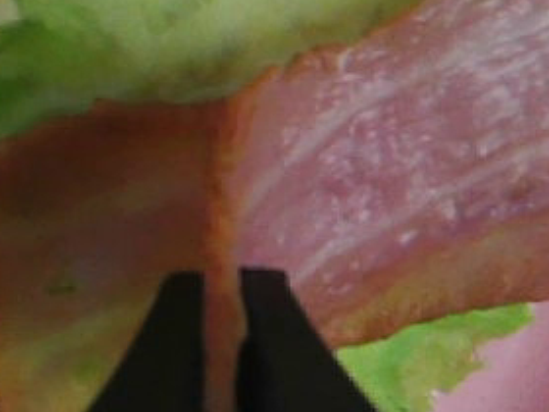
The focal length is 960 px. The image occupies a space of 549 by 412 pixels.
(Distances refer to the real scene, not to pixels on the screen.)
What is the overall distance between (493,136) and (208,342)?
0.234 ft

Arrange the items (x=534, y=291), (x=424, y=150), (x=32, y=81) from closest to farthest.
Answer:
1. (x=32, y=81)
2. (x=424, y=150)
3. (x=534, y=291)

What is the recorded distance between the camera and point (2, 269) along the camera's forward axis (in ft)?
0.418

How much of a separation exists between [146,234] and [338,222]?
0.028m

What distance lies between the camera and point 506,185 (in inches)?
6.28

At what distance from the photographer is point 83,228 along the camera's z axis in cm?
13.1

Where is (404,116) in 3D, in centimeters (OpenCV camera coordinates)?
(1.9, -1.3, 14.5)

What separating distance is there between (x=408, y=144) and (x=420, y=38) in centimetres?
1.6

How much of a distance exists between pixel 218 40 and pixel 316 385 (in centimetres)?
6.4

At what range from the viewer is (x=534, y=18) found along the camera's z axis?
0.152 metres

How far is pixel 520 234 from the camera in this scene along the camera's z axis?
0.548 ft

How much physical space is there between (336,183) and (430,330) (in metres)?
0.048

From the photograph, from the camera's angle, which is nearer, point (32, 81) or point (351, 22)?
point (32, 81)

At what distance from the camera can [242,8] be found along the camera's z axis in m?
0.141

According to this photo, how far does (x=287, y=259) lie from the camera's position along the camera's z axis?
0.139 metres

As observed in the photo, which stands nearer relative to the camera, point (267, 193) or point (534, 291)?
point (267, 193)

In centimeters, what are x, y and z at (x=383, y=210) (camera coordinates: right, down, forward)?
(1.6, 0.1, 14.7)

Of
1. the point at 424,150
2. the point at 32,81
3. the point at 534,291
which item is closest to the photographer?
the point at 32,81

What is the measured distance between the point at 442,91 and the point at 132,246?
52 millimetres

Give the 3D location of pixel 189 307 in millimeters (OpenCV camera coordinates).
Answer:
(-9, 11, 107)

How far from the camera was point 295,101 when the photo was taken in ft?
0.441

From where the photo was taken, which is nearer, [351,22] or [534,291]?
[351,22]

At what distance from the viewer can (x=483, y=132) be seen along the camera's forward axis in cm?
15.3
